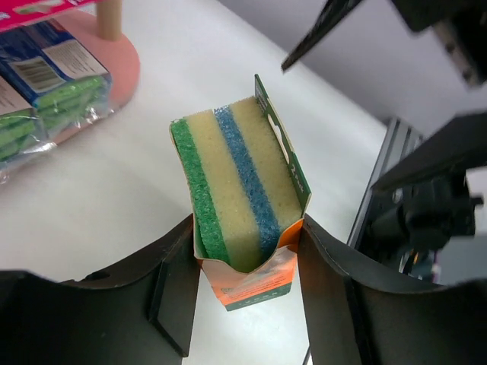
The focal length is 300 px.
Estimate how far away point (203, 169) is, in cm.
12.5
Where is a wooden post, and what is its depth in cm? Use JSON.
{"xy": [112, 24], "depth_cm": 38.2}
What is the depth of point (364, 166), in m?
0.520
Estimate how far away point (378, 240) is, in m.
0.417
